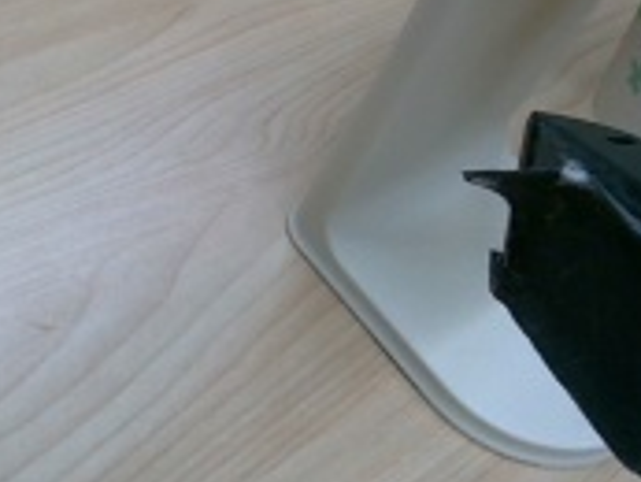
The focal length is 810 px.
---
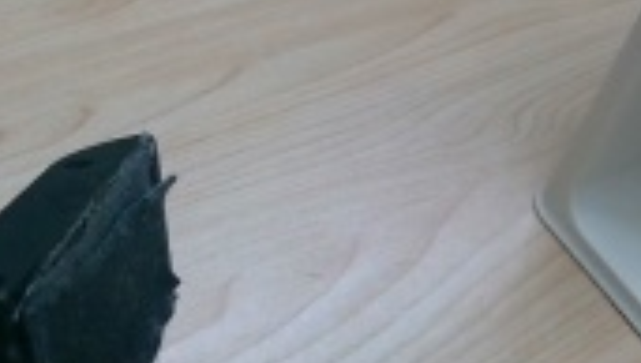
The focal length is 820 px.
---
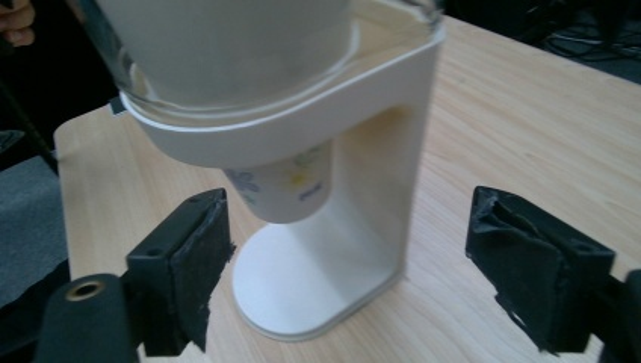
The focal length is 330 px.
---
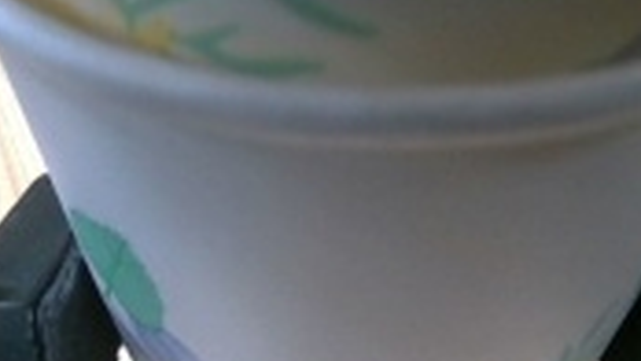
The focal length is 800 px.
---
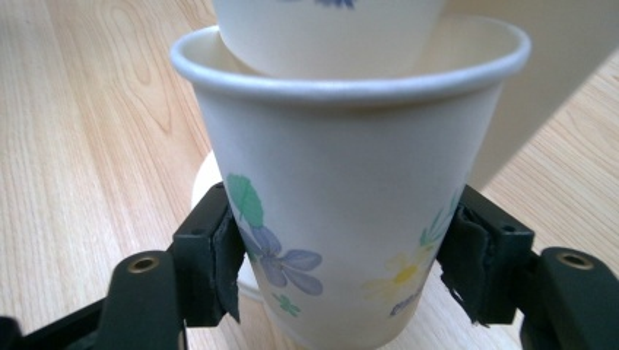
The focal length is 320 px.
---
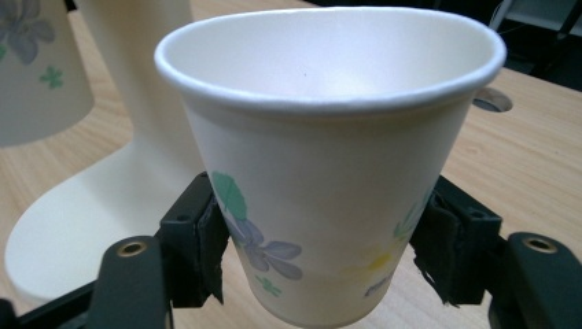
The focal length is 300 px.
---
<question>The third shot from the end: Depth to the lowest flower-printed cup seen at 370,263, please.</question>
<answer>The camera is 5.1 cm from the lowest flower-printed cup seen at 370,263.</answer>
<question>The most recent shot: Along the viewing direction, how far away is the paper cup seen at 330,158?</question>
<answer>The paper cup seen at 330,158 sits about 4.6 cm away.</answer>
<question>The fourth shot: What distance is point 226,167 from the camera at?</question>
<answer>I'd estimate 4.6 cm.</answer>
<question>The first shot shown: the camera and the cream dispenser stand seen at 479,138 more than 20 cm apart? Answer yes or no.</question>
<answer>Yes.</answer>
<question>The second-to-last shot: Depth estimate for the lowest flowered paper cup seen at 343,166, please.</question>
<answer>Roughly 4.7 cm from the viewpoint.</answer>
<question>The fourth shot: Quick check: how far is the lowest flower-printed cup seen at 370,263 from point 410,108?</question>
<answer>Around 1.3 cm.</answer>
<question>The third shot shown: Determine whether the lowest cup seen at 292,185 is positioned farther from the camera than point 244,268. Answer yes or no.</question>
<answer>No.</answer>
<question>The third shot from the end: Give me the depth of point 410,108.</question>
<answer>Point 410,108 sits about 4.1 cm away.</answer>
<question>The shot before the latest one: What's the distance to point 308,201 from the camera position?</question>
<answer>Its depth is about 5.3 cm.</answer>
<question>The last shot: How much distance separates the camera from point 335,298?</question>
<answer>Roughly 7.6 cm.</answer>
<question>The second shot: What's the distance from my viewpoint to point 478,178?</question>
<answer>I'd say 33.1 cm.</answer>
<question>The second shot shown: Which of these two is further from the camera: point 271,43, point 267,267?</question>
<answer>Point 271,43 lies farther out.</answer>
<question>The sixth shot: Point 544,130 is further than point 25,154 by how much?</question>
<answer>Close to 4.1 cm.</answer>
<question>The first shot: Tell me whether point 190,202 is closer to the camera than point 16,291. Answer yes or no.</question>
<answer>No.</answer>
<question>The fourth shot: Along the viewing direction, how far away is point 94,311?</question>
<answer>Point 94,311 sits about 7.9 cm away.</answer>
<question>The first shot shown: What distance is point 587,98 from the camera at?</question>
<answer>40.6 cm.</answer>
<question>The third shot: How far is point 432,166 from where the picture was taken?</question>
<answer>The camera is 32.6 cm from point 432,166.</answer>
